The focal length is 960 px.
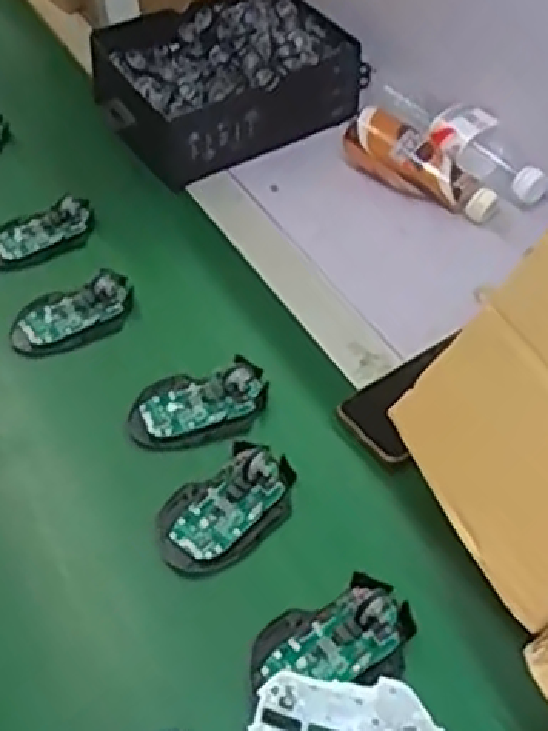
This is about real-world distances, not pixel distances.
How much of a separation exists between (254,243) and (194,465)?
26.9 centimetres

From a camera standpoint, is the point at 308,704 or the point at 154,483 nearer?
the point at 308,704

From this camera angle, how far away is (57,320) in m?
0.844

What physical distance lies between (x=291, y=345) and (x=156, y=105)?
0.314m

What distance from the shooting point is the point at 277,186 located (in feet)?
3.173

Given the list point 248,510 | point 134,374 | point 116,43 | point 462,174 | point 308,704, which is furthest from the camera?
point 116,43

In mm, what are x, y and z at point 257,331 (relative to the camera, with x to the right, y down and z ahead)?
(-14, -29, 831)

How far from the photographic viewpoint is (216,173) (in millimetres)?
966

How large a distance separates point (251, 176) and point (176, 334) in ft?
0.757

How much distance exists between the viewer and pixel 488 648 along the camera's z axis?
61.9 cm

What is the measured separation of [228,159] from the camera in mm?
974

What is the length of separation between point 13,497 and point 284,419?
0.220 m

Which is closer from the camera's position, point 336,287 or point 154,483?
point 154,483

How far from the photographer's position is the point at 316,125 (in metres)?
1.001

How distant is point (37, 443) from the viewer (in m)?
0.775

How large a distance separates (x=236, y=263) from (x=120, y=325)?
0.128m

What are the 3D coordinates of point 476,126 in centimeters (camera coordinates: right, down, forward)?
(19.3, -22.9, 92.9)

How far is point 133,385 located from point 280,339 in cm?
13.2

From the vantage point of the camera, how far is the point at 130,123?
95.2 centimetres

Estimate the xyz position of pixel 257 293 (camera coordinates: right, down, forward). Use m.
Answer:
(-0.015, -0.066, 0.869)

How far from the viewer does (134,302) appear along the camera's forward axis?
0.863 meters

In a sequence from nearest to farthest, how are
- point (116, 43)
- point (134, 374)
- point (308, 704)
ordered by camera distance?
point (308, 704) < point (134, 374) < point (116, 43)

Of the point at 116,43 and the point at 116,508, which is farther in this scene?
the point at 116,43
